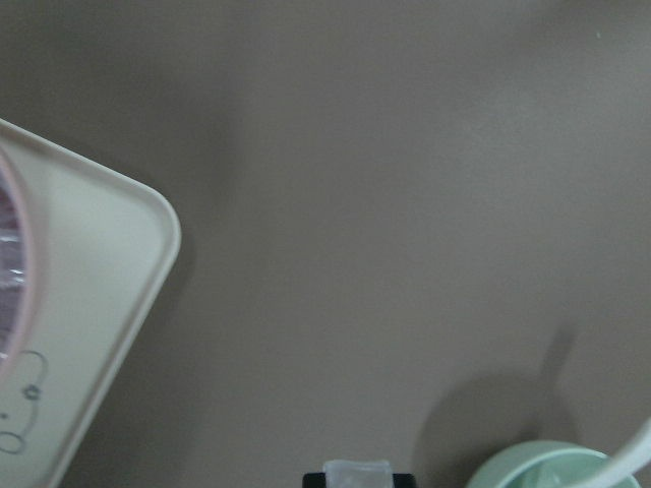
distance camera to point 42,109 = 11.4 inches.
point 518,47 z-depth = 13.7 inches.
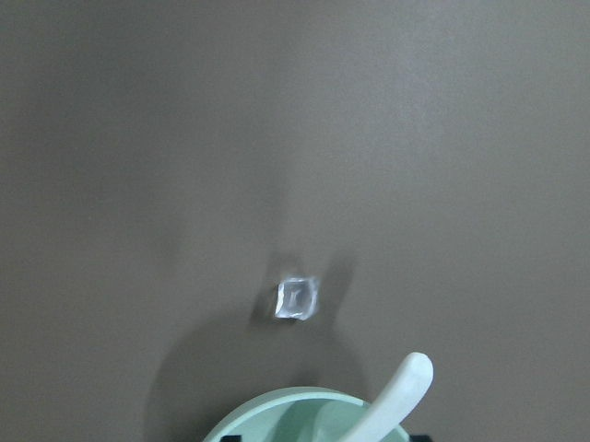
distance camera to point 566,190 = 12.4 inches.
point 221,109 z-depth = 10.2 inches.
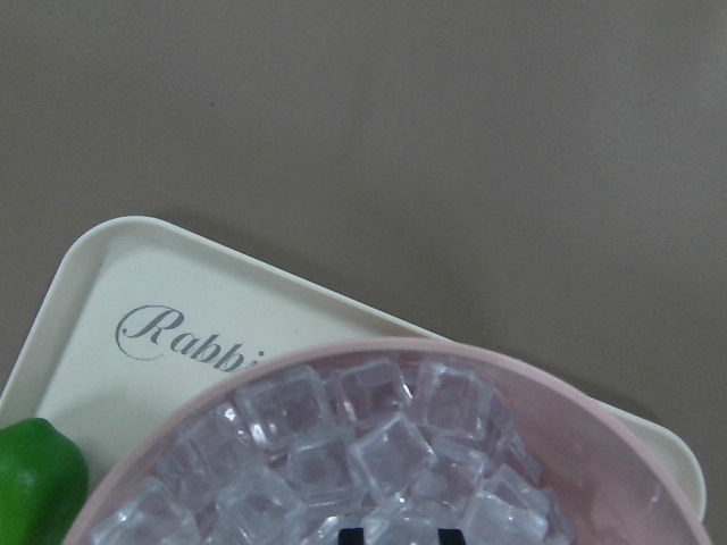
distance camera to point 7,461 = 7.8 inches.
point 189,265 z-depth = 9.5 inches.
